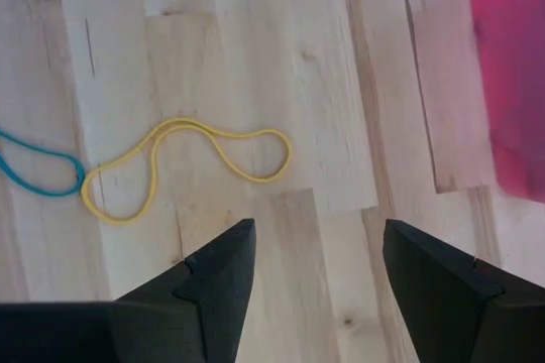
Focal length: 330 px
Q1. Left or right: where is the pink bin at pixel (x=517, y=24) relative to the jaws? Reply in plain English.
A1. Looks like right.

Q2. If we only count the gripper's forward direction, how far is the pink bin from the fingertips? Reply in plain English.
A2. 5.1 in in the pointing direction.

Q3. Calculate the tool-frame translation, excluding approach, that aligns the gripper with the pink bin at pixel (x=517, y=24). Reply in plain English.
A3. The gripper should go 5.0 in right and 3.0 in up.

